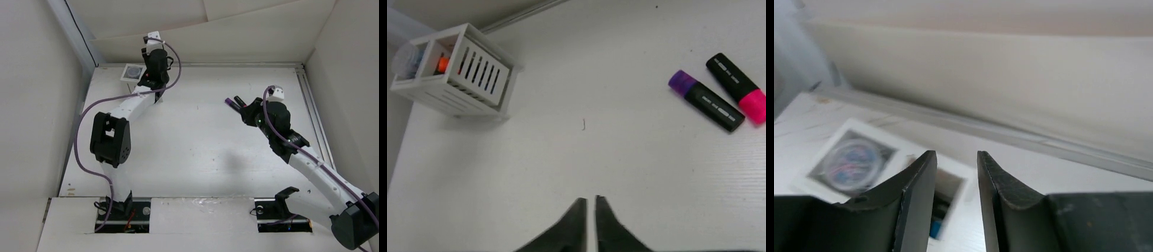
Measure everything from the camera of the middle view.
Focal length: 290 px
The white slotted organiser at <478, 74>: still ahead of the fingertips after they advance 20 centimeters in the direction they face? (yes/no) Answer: Yes.
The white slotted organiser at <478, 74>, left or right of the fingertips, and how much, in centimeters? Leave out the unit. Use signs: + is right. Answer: -19.9
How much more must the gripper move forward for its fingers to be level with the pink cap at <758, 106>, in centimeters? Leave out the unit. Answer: 16.3
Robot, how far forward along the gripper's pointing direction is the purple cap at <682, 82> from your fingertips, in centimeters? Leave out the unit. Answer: 22.8
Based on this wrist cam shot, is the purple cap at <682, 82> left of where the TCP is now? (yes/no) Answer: No.
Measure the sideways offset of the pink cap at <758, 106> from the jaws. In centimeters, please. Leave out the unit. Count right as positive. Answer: +17.6
